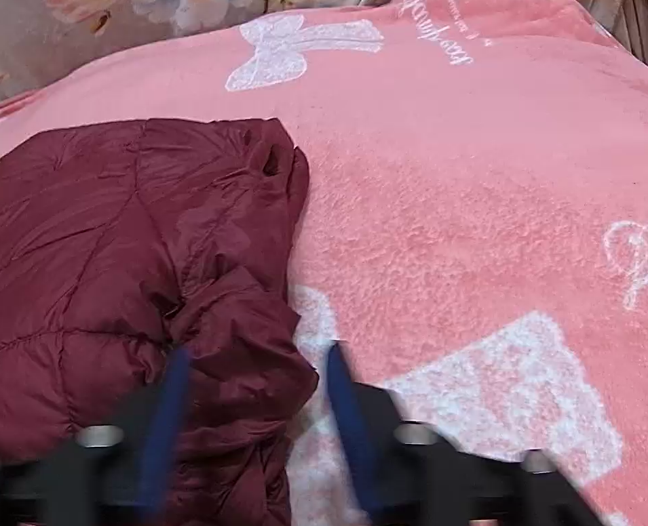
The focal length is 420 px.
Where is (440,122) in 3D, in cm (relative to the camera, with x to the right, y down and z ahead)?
(10.5, -12.2, 34.7)

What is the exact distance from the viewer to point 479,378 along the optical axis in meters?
0.18

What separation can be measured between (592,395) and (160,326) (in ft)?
0.62

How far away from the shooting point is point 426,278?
0.720 ft

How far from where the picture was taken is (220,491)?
122mm

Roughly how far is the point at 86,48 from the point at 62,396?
2.436ft

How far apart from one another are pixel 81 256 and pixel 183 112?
1.179ft

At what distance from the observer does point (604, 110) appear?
337 mm

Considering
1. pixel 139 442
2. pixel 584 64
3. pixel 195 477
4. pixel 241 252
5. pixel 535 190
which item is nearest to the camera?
pixel 139 442

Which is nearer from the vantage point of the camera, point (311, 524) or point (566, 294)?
point (311, 524)

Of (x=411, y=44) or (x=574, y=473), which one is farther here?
(x=411, y=44)

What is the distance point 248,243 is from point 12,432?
0.398ft

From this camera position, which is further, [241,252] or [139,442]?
[241,252]

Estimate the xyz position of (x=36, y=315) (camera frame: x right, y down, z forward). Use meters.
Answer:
(-0.109, 0.021, 0.134)

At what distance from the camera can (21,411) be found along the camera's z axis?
4.56 inches

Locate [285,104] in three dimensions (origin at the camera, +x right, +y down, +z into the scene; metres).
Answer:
(-0.037, -0.167, 0.419)

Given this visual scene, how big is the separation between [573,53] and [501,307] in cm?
47.1

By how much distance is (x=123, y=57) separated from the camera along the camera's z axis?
0.61 m

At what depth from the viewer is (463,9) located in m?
0.56

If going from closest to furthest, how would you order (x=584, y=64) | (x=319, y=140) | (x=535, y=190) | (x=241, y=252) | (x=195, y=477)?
(x=195, y=477), (x=241, y=252), (x=535, y=190), (x=319, y=140), (x=584, y=64)

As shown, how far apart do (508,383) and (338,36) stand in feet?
1.81

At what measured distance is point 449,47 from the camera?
47.8cm

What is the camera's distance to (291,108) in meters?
0.41
